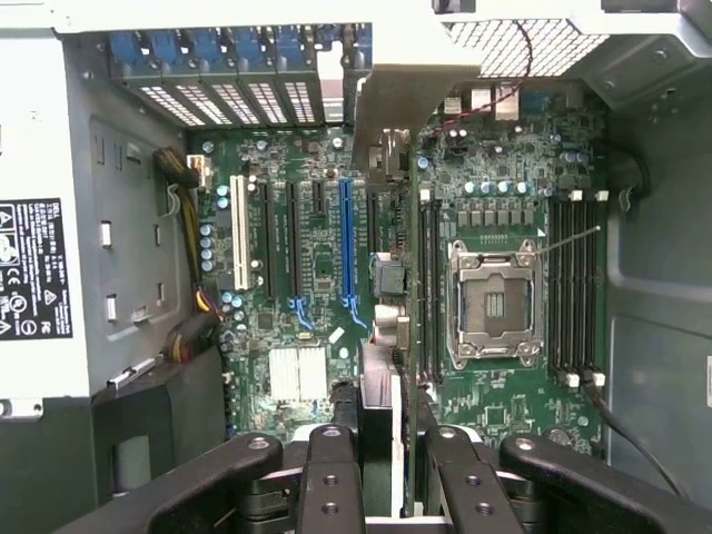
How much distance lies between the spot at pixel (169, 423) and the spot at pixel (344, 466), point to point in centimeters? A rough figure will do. about 18 cm
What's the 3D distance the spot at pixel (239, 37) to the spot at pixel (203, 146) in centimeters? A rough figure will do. about 14 cm
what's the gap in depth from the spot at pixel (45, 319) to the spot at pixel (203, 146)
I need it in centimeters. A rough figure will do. about 14 cm
